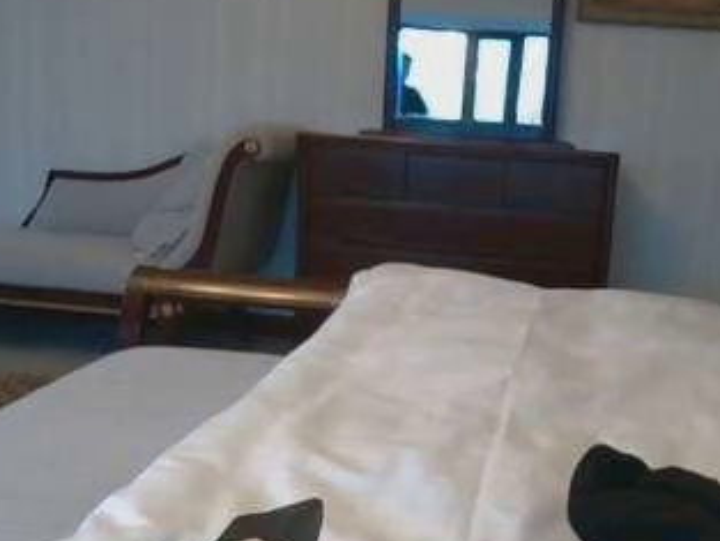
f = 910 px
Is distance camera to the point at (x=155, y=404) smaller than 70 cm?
No
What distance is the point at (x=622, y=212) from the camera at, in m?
The point at (x=622, y=212) sits about 3.63 m away.
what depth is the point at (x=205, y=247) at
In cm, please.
The depth is 323 cm.
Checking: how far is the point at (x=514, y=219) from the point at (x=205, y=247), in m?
That's roughly 1.08 m.
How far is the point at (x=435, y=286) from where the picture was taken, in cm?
It's roughly 164 cm from the lens.
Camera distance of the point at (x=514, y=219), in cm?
About 324 cm from the camera.
